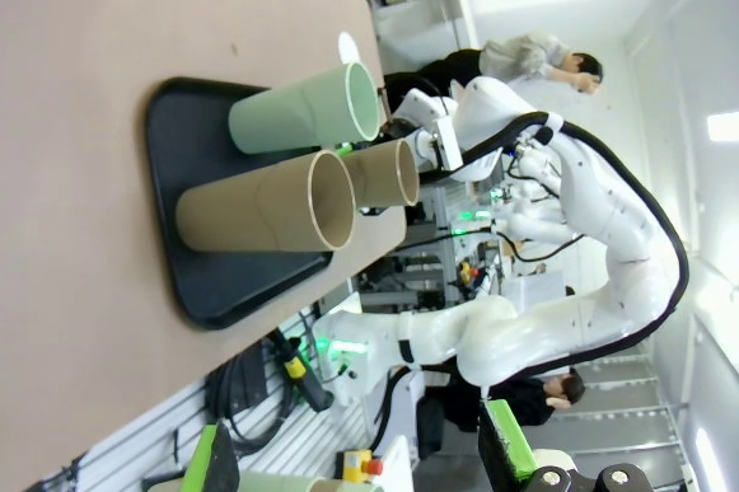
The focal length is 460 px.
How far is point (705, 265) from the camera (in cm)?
284.1
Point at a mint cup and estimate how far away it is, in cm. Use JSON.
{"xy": [328, 108], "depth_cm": 44.6}
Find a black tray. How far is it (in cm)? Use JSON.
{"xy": [221, 286], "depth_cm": 49.4}
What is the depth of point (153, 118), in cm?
40.3
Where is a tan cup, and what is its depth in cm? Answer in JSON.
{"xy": [289, 206], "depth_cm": 36.0}
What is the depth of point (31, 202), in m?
0.296
